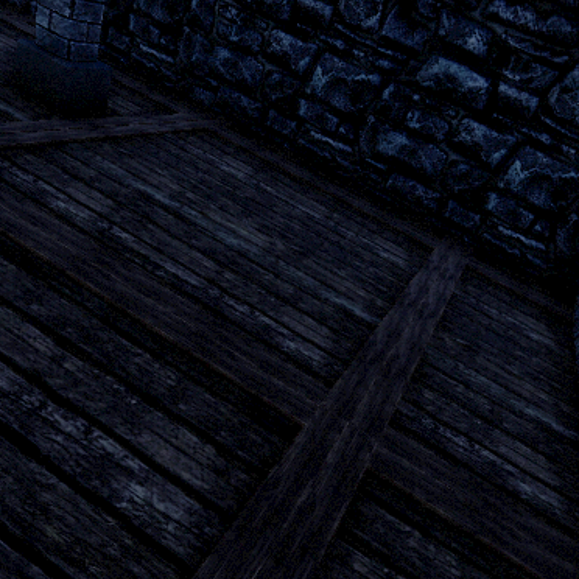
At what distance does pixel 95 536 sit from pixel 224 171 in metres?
3.50

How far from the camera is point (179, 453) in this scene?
183 centimetres

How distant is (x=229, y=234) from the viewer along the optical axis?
11.4ft

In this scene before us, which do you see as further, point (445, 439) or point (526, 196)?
point (526, 196)

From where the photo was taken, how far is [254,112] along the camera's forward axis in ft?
18.7

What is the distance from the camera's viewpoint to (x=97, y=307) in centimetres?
237

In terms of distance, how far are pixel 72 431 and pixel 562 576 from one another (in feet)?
6.44

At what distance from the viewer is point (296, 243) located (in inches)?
147

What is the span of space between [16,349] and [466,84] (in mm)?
4419

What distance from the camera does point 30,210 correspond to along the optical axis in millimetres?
2807

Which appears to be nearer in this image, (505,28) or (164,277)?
(164,277)

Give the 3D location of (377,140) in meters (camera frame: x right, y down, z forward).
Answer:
(0.92, -1.54, 5.24)

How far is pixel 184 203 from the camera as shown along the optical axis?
145 inches

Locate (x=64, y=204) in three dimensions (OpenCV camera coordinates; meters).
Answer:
(-1.34, -0.50, 3.06)

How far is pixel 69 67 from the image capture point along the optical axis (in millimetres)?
4156

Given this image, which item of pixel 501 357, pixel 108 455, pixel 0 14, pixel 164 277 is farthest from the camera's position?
pixel 0 14

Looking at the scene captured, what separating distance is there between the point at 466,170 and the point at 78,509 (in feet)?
15.0

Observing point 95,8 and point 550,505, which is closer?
point 550,505

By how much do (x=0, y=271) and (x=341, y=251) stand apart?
2.36 meters

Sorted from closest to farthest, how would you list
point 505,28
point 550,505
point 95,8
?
point 550,505 < point 95,8 < point 505,28

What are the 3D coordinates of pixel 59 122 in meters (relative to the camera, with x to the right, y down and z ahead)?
(-1.79, -1.30, 4.02)

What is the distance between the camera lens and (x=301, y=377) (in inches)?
94.1

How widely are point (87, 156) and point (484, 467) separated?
335cm
